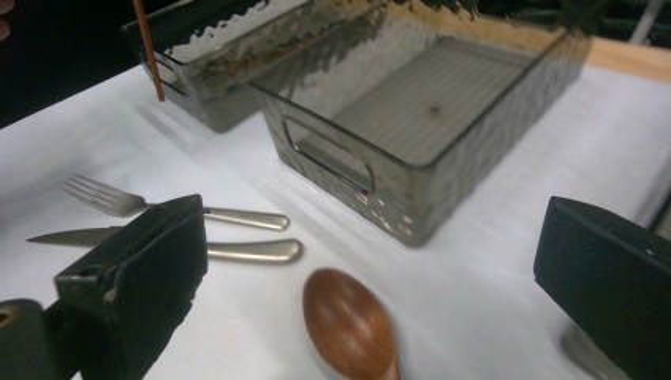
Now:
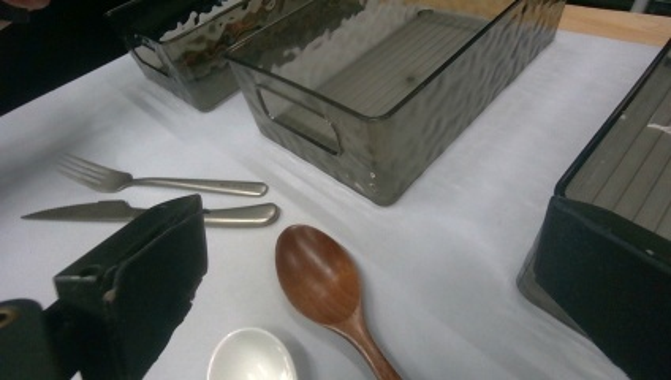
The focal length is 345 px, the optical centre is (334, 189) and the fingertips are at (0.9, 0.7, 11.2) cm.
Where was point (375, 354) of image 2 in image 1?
out of view
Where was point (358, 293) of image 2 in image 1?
[392, 347]
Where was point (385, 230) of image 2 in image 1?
[415, 275]
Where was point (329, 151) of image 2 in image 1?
[359, 189]
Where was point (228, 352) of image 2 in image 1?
out of view
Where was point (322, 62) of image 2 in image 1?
[344, 88]
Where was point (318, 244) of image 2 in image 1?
[349, 291]
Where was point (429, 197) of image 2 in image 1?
[460, 240]
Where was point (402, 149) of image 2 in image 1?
[439, 194]
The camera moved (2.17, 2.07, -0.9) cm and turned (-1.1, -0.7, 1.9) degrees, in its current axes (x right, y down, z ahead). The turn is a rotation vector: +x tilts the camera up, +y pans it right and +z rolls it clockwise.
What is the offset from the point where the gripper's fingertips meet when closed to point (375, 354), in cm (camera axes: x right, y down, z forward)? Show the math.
Match in image 1: out of view, so can't triangulate
Depth ≈ 16.7 cm
Right of the camera = (x - centre x) * depth / focal length = (375 - 334) * 16.7 / 345 = 2.0 cm
Down from the camera = (y - centre y) * depth / focal length = (354 - 189) * 16.7 / 345 = 8.0 cm
From the fingertips = (right, down, depth) - fingertips = (2.0, 8.0, 16.7) - (0.9, 0.7, 11.2) = (1.1, 7.3, 5.5) cm
Between the fingers? no
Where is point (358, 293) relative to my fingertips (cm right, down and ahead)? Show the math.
Match in image 1: (392, 347)
Lens distortion: small
With the camera's turn undone = (392, 347) rotated by (1.1, 0.7, -1.9) degrees = (401, 337)
Shift in y = 337 - 293 = 44 px
Pixels from centre = 337 - 189 = 148 px
Depth = (focal length * move down - pixels from centre * move ahead) / shift = (345 * 2.07 - 148 * (-0.9)) / 44 = (714.15 - (-133.2)) / 44 = 847.35 / 44 = 19.3 cm
Right of the camera = (x - centre x) * depth / focal length = (358 - 334) * 19.3 / 345 = 1.3 cm
Down from the camera = (y - centre y) * depth / focal length = (293 - 189) * 19.3 / 345 = 5.8 cm
From the fingertips = (right, down, depth) - fingertips = (1.3, 5.8, 19.3) - (0.9, 0.7, 11.2) = (0.4, 5.1, 8.1) cm
Between the fingers? no
